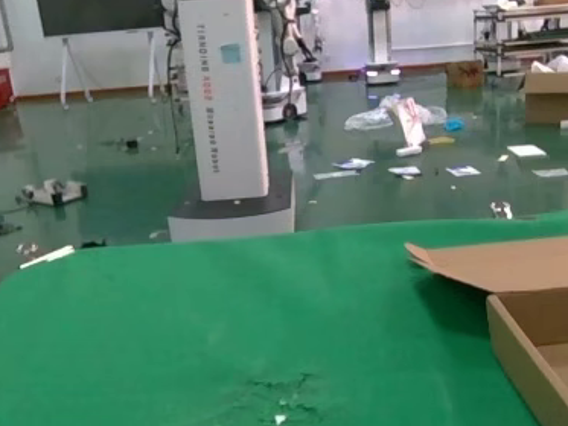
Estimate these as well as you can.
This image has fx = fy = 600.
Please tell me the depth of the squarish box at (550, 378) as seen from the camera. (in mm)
Around 385 mm.

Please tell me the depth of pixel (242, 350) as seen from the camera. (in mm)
Around 556 mm.

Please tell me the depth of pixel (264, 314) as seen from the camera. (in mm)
Around 613 mm.

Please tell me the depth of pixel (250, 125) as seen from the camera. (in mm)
Around 2366 mm.

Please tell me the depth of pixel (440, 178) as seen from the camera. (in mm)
Around 3378 mm.

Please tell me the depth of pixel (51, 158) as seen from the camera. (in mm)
Around 4535 mm.

